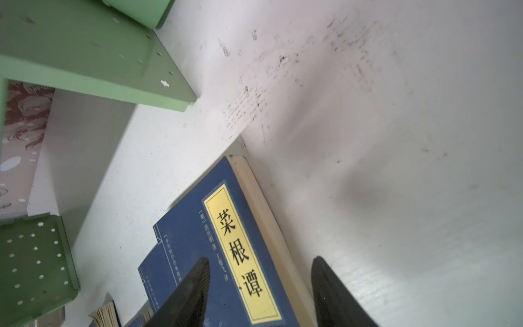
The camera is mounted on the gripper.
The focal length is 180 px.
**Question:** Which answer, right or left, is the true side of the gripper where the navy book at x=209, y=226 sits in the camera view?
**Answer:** Left.

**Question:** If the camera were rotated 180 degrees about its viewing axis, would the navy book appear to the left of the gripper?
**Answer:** No.

